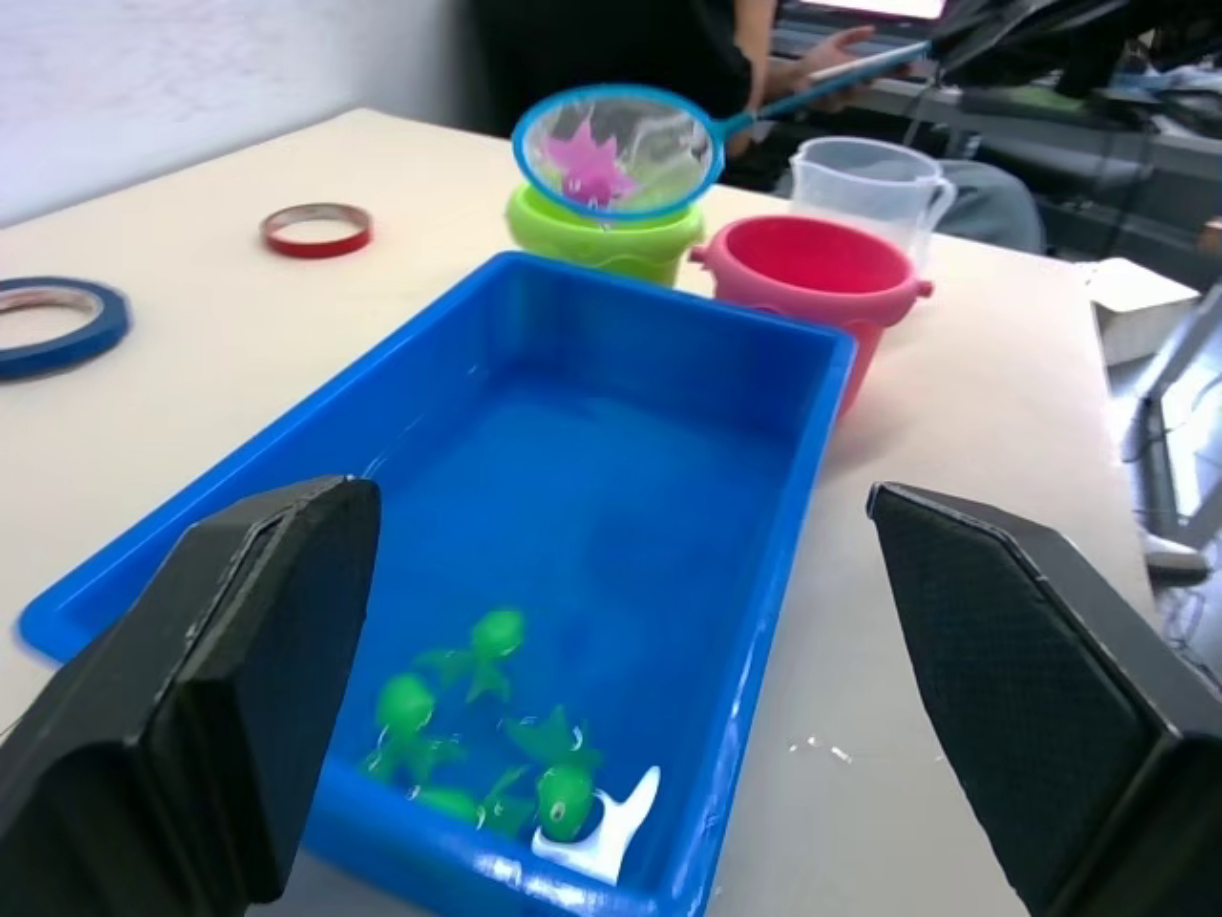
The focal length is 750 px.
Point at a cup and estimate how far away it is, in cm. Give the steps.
Location: (905, 211)
Edge pixels: (797, 155), (938, 219)
Apparent span = sqrt((938 - 797)**2 + (219 - 155)**2) = 155 px
Physical span ~ 11.4 cm
Depth = focal length * physical span / apparent span = 750 * 11.4 / 155 = 55.2 cm
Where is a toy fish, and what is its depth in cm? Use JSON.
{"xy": [499, 631], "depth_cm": 27.6}
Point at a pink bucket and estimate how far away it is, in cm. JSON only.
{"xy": [821, 272], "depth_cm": 46.5}
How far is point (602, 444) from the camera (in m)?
0.389
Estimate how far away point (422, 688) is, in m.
0.253
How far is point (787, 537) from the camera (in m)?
0.243
